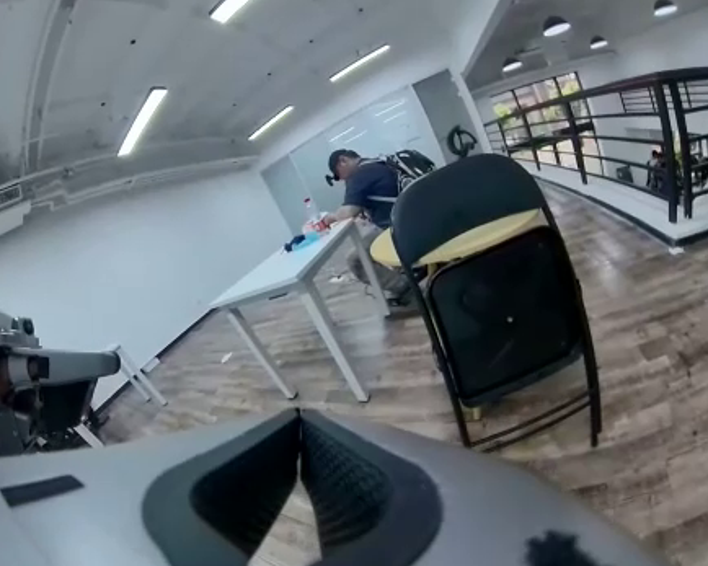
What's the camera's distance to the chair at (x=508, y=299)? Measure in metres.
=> 0.625 metres
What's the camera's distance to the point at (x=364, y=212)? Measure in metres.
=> 1.683 metres
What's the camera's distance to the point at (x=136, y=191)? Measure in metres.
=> 3.087 metres
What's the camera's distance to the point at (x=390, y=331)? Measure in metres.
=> 1.632 metres
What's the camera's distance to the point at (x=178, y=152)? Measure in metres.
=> 3.687 metres
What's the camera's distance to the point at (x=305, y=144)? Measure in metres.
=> 5.384 metres
